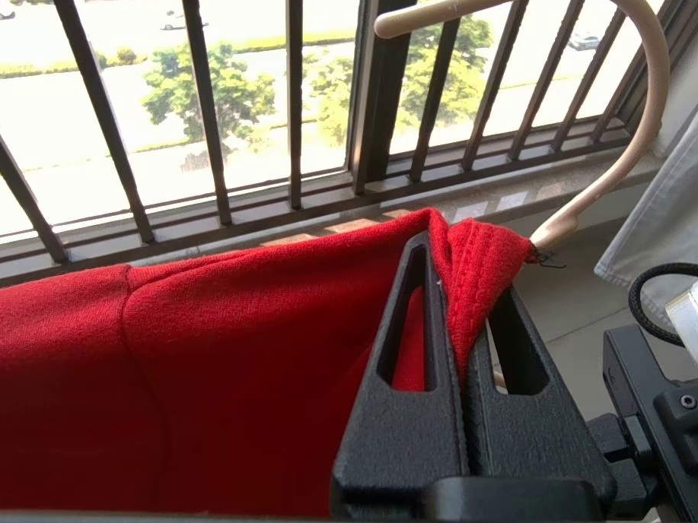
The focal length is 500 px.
Comparing the spot at x=477, y=205 and the spot at x=183, y=141, the smaller distance from the camera belongs to the spot at x=183, y=141.
Comparing the spot at x=486, y=139 and the spot at x=481, y=103, the smaller distance from the camera belongs to the spot at x=481, y=103.
Comparing the spot at x=601, y=65 and the spot at x=278, y=86, the smaller distance from the camera belongs to the spot at x=278, y=86.
The photo places the spot at x=82, y=220 at a depth of 87 cm.
From the spot at x=486, y=139 to the spot at x=82, y=220 it is 81 cm.
